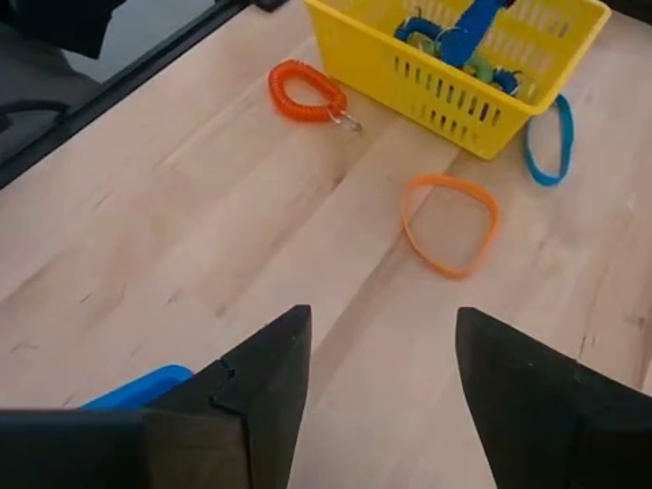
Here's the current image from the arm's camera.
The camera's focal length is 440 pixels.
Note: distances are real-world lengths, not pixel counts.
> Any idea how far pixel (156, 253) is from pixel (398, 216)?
About 13.1 centimetres.
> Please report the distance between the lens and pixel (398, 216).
That's 24.5 centimetres.
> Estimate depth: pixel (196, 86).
Its depth is about 29.3 centimetres.
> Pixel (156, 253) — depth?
It's about 23.3 centimetres away.
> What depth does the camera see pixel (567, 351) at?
I'd say 20.8 centimetres.
